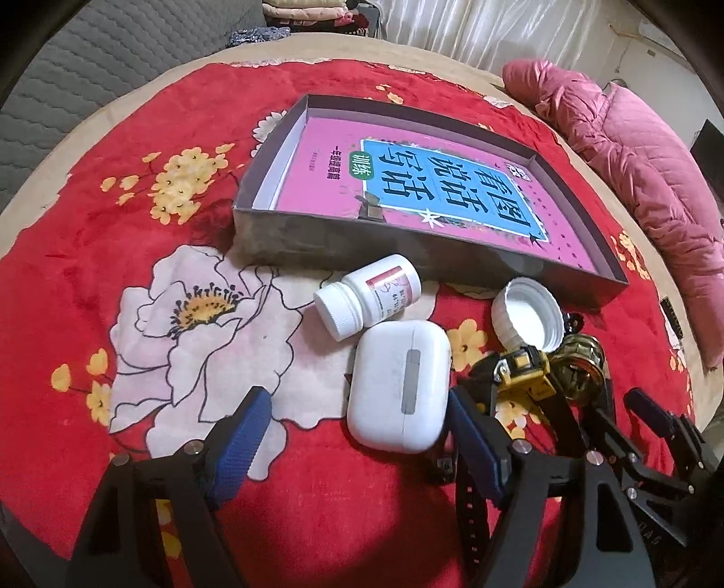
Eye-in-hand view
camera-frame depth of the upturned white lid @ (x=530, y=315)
I'd say 5.9 inches.
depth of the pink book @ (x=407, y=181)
I'd say 8.0 inches.
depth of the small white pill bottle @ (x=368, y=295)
I'd say 4.7 inches.
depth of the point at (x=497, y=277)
I'd say 6.1 inches.
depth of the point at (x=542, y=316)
I'd say 5.9 inches.
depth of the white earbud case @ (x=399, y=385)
I'd say 4.3 inches.
